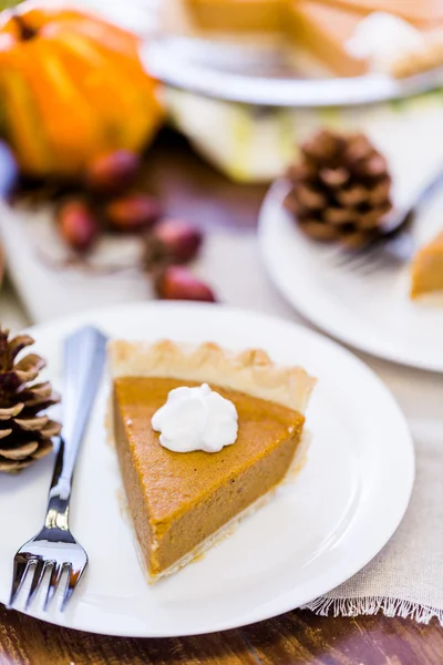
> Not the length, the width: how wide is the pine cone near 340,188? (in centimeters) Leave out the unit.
5.9
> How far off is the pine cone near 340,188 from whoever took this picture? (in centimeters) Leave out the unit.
64.8
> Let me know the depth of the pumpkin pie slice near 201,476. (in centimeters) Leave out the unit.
48.4
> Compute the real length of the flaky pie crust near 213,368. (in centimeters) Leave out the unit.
9.0
